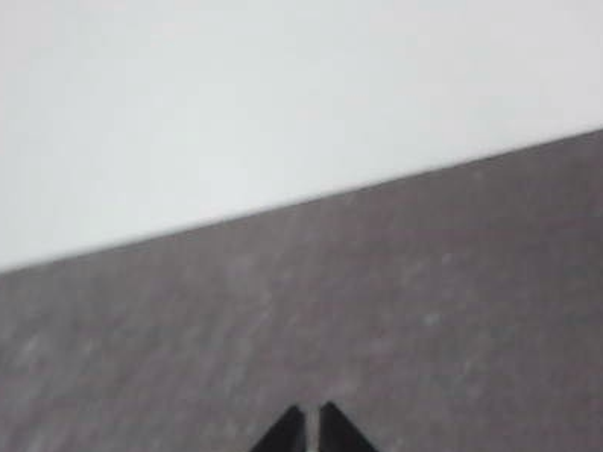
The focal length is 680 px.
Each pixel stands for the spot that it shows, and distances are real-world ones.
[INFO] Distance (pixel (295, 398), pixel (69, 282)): 42 centimeters
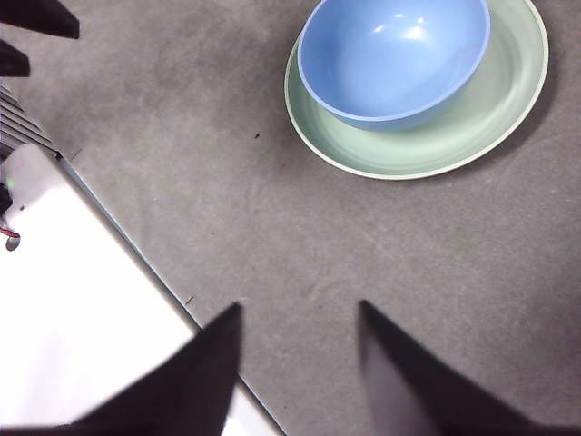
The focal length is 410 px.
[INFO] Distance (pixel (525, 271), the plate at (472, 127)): 11 centimeters
